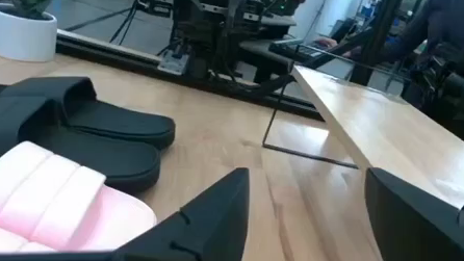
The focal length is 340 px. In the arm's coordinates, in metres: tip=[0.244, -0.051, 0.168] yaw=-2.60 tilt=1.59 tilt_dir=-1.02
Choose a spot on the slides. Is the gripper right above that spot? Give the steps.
Slides: pixel (33, 202)
Going straight down, the gripper lands: below the picture
Error right in the picture ≈ -0.151 m
Error up in the picture ≈ 0.104 m
Picture right, in the arm's axes = (cos(yaw), sin(yaw)) = (cos(-2.60), sin(-2.60)) = (-0.857, -0.516)
Picture up, in the arm's axes = (-sin(yaw), cos(yaw)) = (0.516, -0.857)
Move = error right · picture right + error up · picture up = -0.151 · (-0.857, -0.516) + 0.104 · (0.516, -0.857) = (0.183, -0.011) m
Goal = tip + move = (0.244, -0.051) + (0.183, -0.011) = (0.427, -0.062) m
Length of the move = √(0.183² + (-0.011)²) = 0.183 m
Lined up (within 0.02 m)? 0.183 ≥ 0.02, so no
